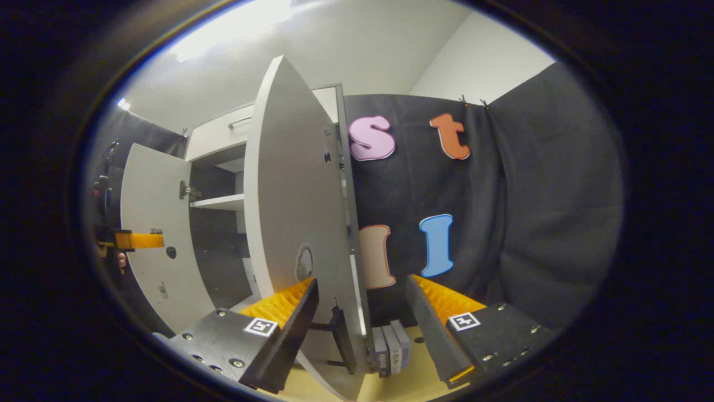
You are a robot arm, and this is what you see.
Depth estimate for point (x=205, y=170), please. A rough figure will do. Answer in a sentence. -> The scene depth at point (x=205, y=170) is 44 centimetres.
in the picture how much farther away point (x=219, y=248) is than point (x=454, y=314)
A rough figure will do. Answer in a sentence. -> The extra depth of point (x=219, y=248) over point (x=454, y=314) is 42 centimetres.
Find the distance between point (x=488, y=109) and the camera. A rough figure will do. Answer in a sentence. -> Point (x=488, y=109) sits 69 centimetres from the camera.
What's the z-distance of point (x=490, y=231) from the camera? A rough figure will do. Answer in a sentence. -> From the lens, point (x=490, y=231) is about 67 centimetres away.
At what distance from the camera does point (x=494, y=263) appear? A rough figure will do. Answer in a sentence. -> In this image, the depth of point (x=494, y=263) is roughly 69 centimetres.
